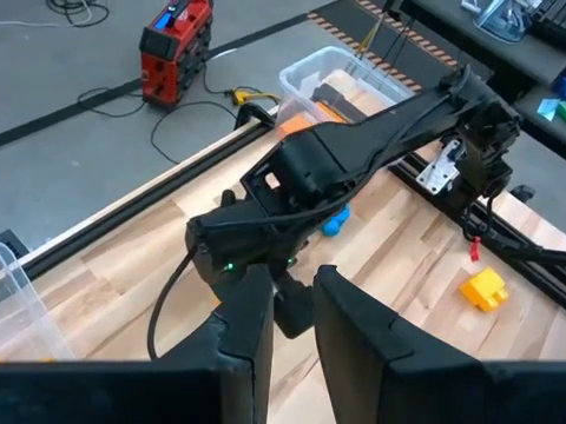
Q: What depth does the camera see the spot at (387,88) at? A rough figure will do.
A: 734 mm
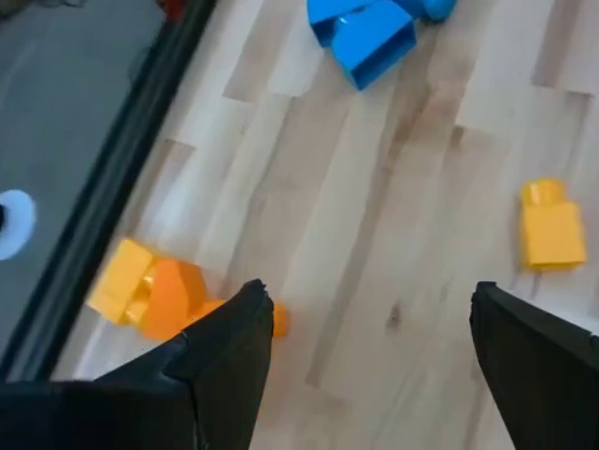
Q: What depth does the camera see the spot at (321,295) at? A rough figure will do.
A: 311 mm
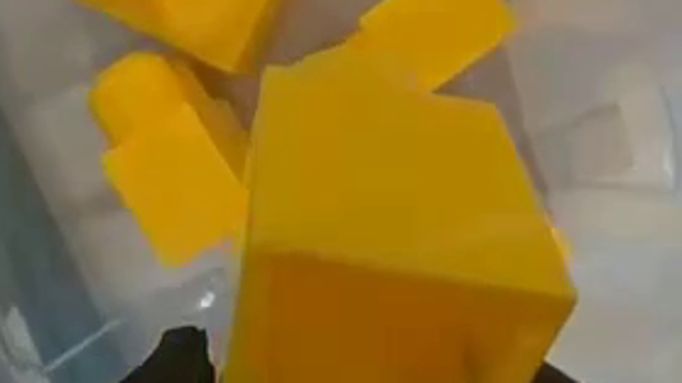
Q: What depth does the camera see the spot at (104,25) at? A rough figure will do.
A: 280 mm
